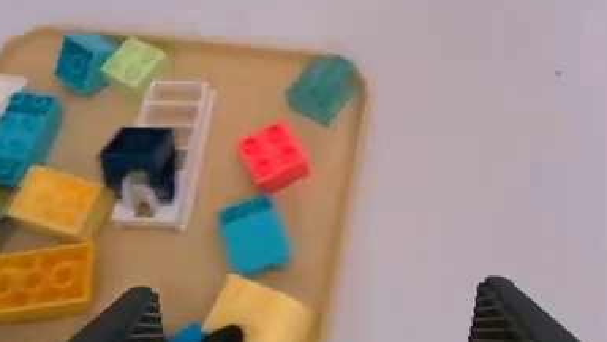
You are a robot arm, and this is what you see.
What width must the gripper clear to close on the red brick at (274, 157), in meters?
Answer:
0.035 meters
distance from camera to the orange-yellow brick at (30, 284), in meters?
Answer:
0.327 meters
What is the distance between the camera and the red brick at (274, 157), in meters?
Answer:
0.359 meters
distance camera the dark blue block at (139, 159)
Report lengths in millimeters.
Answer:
331 millimeters
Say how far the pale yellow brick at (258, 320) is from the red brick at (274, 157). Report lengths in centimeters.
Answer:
9.3 centimeters
